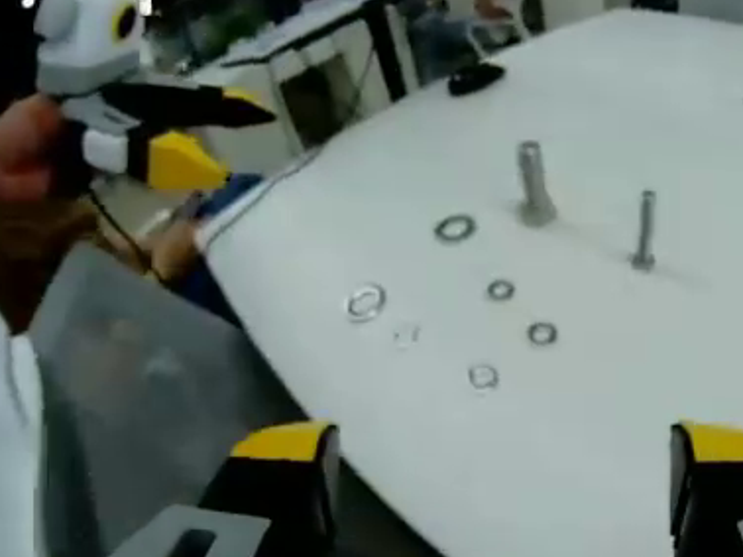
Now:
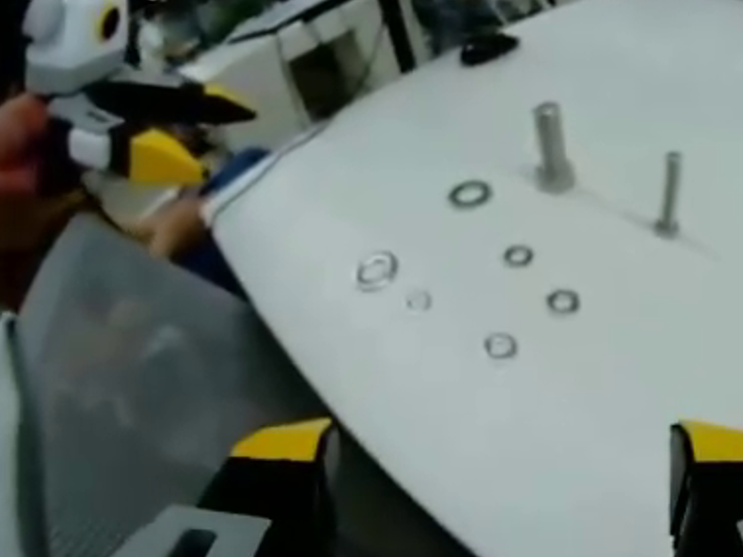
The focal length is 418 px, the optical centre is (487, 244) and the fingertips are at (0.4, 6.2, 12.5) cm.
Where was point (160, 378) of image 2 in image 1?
[160, 397]
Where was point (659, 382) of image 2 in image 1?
[638, 408]
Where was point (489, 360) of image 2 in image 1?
[473, 391]
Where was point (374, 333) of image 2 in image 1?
[364, 364]
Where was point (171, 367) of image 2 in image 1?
[171, 387]
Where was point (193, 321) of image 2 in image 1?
[190, 347]
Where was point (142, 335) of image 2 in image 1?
[142, 354]
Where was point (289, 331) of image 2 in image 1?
[282, 359]
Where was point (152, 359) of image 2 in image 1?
[152, 377]
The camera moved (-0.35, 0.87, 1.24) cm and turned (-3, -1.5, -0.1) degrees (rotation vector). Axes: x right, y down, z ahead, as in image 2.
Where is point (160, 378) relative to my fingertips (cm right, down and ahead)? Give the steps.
Same point in image 1: (160, 397)
Lens distortion: too large to triangulate
Depth ≈ 17.9 cm
Right of the camera ≈ -19.2 cm
Down from the camera ≈ 7.9 cm
From the fingertips = (right, down, depth) - fingertips = (-19.2, 7.9, 17.9) - (0.4, 6.2, 12.5) = (-19.6, 1.7, 5.4) cm
Would the fingertips close on that exact spot? no
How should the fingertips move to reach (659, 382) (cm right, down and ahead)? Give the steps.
Same point in image 1: (638, 408)
Lens distortion: too large to triangulate
Depth ≈ 19.4 cm
Right of the camera ≈ 8.8 cm
Down from the camera ≈ 7.1 cm
From the fingertips = (right, down, depth) - fingertips = (8.8, 7.1, 19.4) - (0.4, 6.2, 12.5) = (8.4, 0.9, 6.9) cm
Would the fingertips close on that exact spot? no
